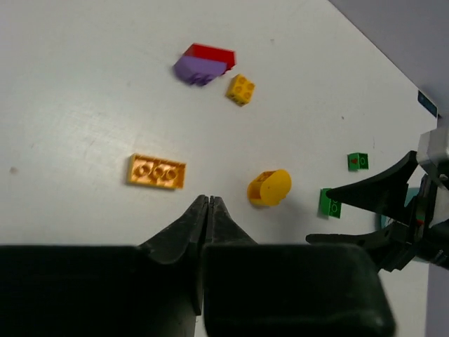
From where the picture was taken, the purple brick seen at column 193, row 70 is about 0.344 m away.
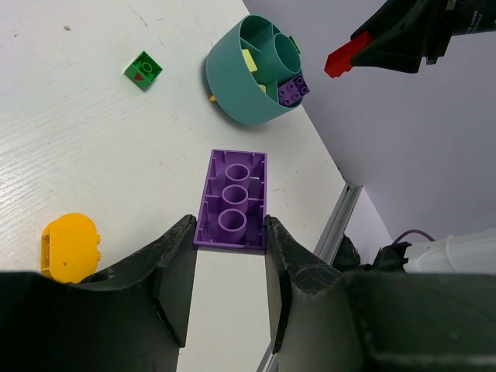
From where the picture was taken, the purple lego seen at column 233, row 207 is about 0.151 m away.
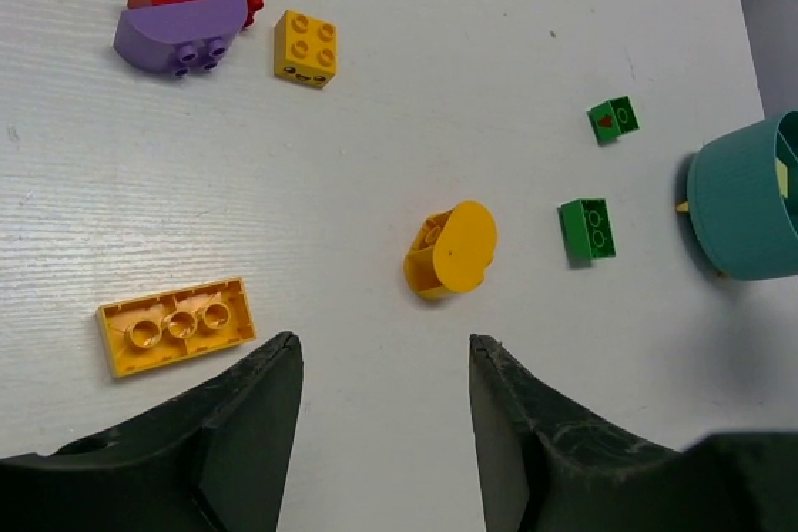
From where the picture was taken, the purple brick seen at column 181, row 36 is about 0.266 m away.
